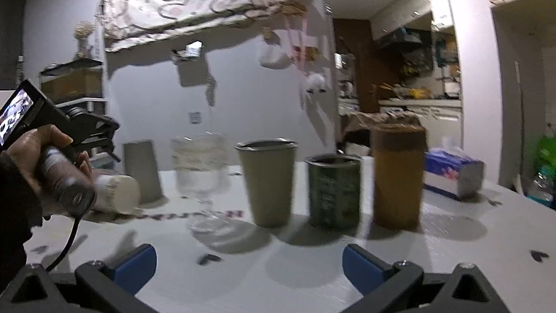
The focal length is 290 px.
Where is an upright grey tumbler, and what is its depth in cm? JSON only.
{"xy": [269, 183], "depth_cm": 35.0}
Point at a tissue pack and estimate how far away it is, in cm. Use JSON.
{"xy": [453, 173], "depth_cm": 36.2}
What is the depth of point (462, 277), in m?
0.069
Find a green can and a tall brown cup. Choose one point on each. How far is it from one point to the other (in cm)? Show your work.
Green can: pixel (333, 191), depth ≈ 32.2 cm
Tall brown cup: pixel (397, 175), depth ≈ 30.0 cm
Gap in the image plane ≈ 7.4 cm
Depth gap = 32.2 − 30.0 = 2.2 cm
Distance = √(gap in the image plane² + depth gap²) = √(7.4² + 2.2²) = 7.7 cm
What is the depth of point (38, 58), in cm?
124.9
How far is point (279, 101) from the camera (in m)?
1.280
